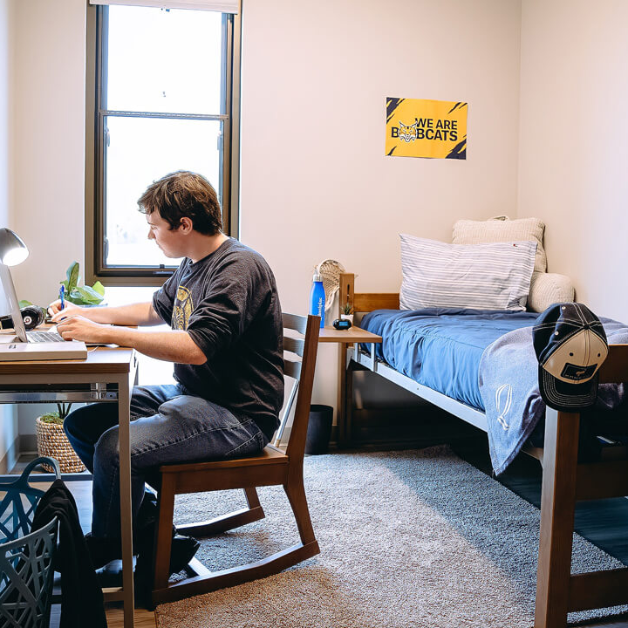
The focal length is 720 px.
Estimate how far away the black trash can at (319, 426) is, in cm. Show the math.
Endpoints: (322, 404), (317, 454)
Actual span ≈ 24.9 cm
Apparent span = √((322 - 317)² + (454 - 404)²) = 50 px
Depth = focal length × actual span / apparent span = 720 × 24.9 / 50 = 358.6 cm
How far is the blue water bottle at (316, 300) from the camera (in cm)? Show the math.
Endpoints: (317, 273), (322, 327)
Actual span ≈ 26.6 cm
Apparent span = √((322 - 317)² + (327 - 273)²) = 54 px
Depth = focal length × actual span / apparent span = 720 × 26.6 / 54 = 354.7 cm
